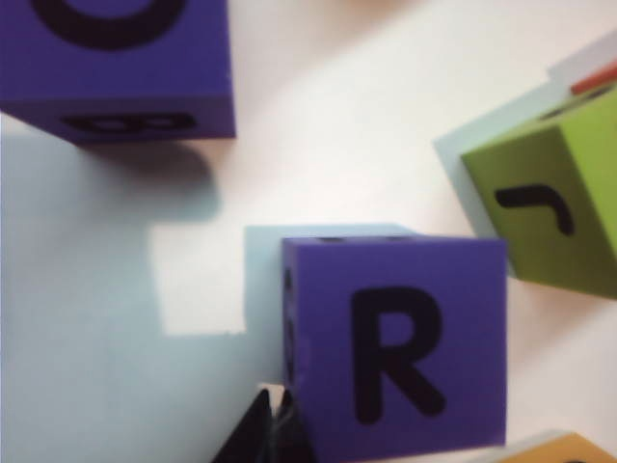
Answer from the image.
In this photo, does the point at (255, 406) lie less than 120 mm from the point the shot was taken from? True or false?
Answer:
True.
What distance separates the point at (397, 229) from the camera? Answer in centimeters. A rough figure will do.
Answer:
15 cm.
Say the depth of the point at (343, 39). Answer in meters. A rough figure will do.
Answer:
0.15 m.
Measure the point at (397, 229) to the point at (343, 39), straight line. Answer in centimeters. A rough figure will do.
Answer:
7 cm.
